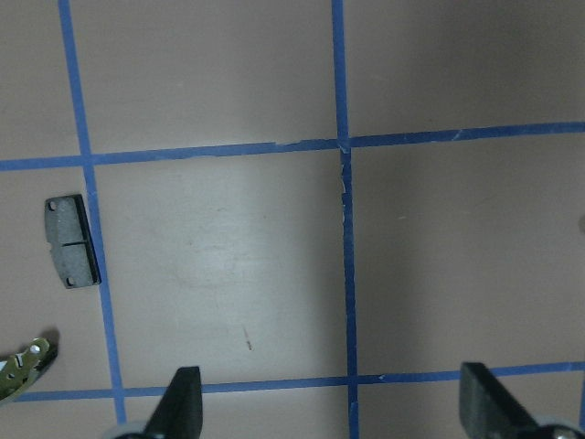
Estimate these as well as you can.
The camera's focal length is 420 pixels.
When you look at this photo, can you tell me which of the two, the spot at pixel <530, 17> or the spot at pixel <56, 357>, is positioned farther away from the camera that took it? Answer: Farther: the spot at pixel <56, 357>
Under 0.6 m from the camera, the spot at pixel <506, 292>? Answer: yes
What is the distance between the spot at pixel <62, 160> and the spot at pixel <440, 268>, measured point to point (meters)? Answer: About 0.374 m, straight-line.
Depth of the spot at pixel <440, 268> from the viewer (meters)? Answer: Around 0.414 m.
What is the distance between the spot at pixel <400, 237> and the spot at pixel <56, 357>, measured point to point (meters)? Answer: Somewhere around 0.367 m.
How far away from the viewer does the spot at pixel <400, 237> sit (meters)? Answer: Around 0.408 m.
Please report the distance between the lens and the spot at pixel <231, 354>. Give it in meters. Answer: 0.431 m, roughly.
